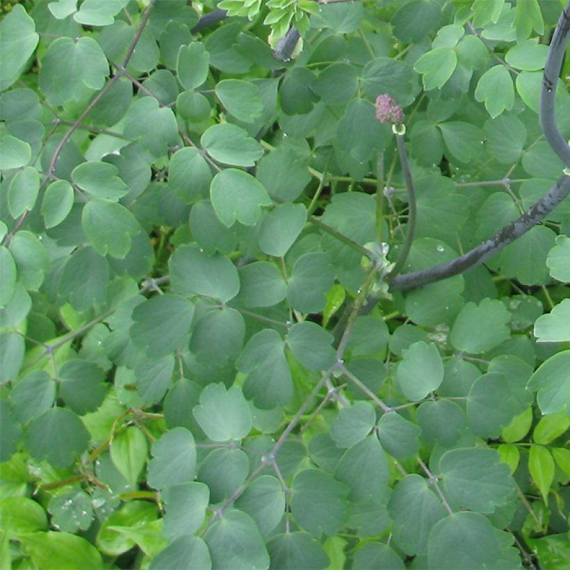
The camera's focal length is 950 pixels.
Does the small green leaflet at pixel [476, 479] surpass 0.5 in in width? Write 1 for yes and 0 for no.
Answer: 1
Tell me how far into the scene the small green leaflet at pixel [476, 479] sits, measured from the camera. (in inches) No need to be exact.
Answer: About 13 in
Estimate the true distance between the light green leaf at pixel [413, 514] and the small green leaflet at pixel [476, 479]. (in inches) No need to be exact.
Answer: About 1 in
